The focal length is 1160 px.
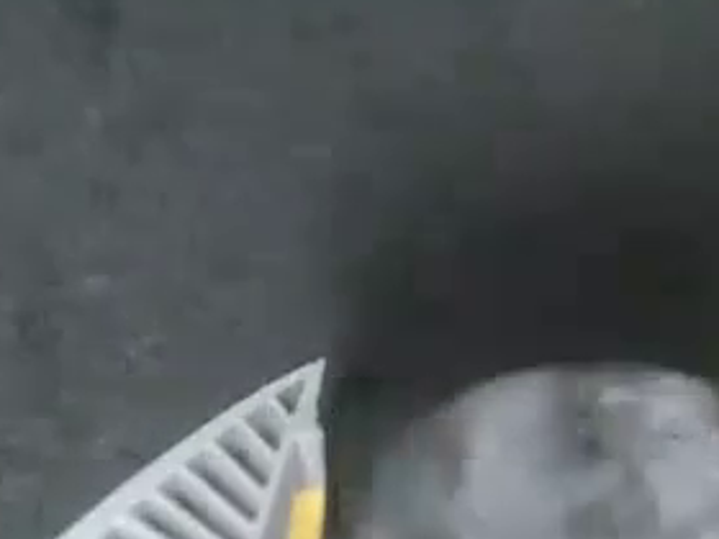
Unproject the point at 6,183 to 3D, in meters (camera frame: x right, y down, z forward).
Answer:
(-0.037, -0.009, 0.128)

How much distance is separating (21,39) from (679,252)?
2.87 inches

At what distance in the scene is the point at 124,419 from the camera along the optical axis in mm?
138

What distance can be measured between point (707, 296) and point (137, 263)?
63mm

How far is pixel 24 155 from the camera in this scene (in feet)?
0.416

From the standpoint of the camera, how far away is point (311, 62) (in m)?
0.121

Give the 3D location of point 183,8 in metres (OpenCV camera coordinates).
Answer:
(-0.018, -0.026, 0.120)

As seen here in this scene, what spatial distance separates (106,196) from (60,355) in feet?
0.065

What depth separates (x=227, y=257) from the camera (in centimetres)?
13.0

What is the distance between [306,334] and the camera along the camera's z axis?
0.435 feet

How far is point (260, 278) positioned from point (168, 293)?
10mm

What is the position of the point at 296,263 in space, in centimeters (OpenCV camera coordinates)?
(-0.7, -0.1, 12.9)

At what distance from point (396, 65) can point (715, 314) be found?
4.5 centimetres

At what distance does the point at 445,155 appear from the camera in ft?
0.407

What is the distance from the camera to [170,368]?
0.442 ft

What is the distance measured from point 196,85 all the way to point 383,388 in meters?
0.040

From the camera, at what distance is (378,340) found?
0.434 feet

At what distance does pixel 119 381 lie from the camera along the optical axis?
13.6 centimetres
